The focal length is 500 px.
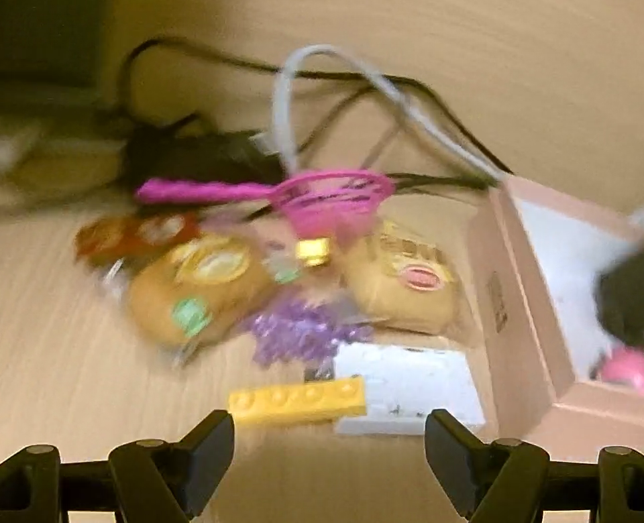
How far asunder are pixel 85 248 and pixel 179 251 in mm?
68

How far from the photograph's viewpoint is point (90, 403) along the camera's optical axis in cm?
21.2

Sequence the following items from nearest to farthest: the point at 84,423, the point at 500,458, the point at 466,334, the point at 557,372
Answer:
the point at 500,458, the point at 84,423, the point at 557,372, the point at 466,334

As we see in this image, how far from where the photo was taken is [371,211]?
0.309m

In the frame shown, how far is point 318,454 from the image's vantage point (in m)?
0.222

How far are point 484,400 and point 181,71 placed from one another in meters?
0.315

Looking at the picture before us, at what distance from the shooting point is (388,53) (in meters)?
0.357

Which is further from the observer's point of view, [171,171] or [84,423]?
[171,171]

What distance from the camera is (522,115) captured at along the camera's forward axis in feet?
1.270

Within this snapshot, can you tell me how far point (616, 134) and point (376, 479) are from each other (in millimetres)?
371

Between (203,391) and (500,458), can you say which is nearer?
(500,458)

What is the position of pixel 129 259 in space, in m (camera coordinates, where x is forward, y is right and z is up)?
(0.259, -0.104, 0.002)

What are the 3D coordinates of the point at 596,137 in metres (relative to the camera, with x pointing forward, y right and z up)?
(0.396, 0.244, 0.116)

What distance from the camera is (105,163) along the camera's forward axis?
1.186ft

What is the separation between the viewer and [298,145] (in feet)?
1.319

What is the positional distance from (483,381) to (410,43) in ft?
0.812

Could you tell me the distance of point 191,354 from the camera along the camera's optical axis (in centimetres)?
23.9

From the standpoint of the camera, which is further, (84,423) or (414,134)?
(414,134)

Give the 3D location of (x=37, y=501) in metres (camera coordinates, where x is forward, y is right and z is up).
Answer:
(0.067, -0.047, -0.039)

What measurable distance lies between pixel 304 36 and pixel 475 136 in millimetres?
162

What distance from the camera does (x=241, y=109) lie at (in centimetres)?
38.2

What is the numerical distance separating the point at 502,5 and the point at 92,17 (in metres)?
0.286

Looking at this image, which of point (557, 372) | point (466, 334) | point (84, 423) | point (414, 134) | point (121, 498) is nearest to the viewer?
point (121, 498)
